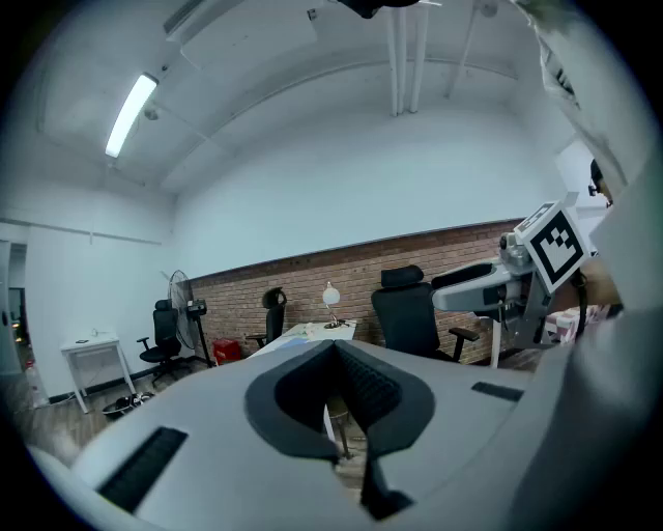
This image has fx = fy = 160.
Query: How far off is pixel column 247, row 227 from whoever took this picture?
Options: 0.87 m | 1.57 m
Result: 1.57 m
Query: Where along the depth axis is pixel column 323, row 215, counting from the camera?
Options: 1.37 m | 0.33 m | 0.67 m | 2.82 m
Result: 1.37 m
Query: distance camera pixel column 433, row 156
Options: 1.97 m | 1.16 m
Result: 1.16 m
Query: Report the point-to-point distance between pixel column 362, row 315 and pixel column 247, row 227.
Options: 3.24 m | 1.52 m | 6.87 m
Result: 1.52 m
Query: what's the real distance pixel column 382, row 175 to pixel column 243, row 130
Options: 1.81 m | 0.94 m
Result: 1.81 m
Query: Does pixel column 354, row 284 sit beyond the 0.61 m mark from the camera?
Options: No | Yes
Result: Yes
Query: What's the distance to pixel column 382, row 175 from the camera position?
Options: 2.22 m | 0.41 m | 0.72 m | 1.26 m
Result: 1.26 m
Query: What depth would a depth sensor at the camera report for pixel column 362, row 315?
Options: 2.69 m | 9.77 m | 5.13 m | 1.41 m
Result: 1.41 m
